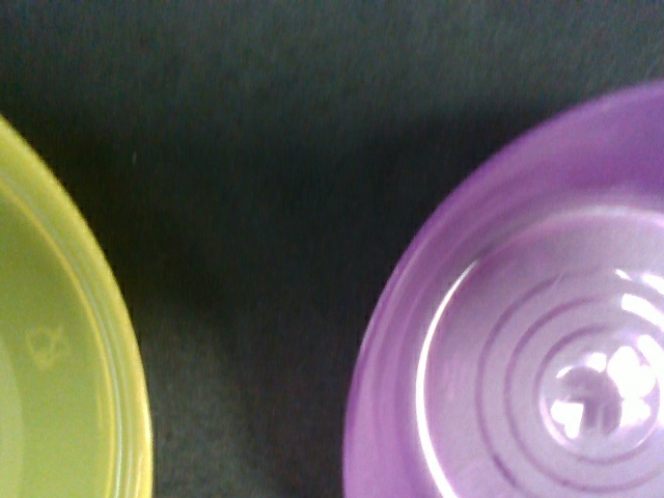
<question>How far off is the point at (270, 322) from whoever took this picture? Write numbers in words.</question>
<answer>One hundred fifty millimetres.</answer>
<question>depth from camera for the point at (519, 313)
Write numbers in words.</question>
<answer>One hundred forty-seven millimetres.</answer>
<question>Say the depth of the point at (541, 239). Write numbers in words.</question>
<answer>One hundred forty-six millimetres.</answer>
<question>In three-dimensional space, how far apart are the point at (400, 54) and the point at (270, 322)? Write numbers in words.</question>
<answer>Seventy millimetres.</answer>
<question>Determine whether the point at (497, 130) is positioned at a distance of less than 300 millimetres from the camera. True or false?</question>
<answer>True.</answer>
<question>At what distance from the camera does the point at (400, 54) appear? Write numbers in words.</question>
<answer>One hundred forty-eight millimetres.</answer>
